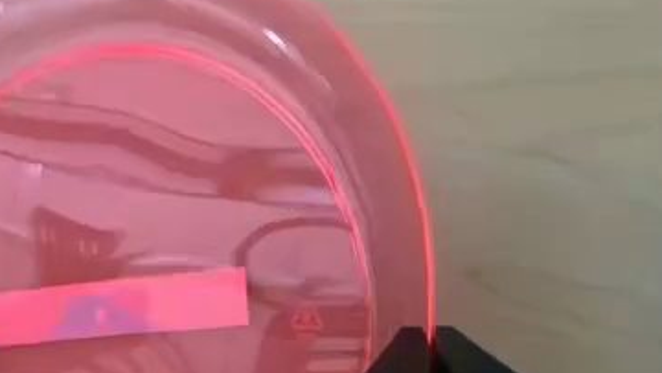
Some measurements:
Question: how much further is the spot at pixel (15, 10) than the spot at pixel (532, 331) from the cam
(Unit: cm) Number only.
Answer: 3.0

Question: From the camera's viewpoint, is the spot at pixel (626, 247) closer in than the spot at pixel (68, 195)? Return a boolean.
Answer: true

Question: From the camera's point of view, is the spot at pixel (510, 296) more than 5 cm away? Return a boolean.
Answer: true

Question: What distance is the spot at pixel (217, 304) from the camera at (cm)? Number only.
Answer: 12.9

Question: What is the distance between the camera and the spot at pixel (109, 197) (cm)? Number only.
Answer: 13.7

Question: I need the actual distance from the spot at pixel (68, 195) to the spot at pixel (626, 247), not the on-screen one. (Unit: cm) Number only.
Answer: 12.2

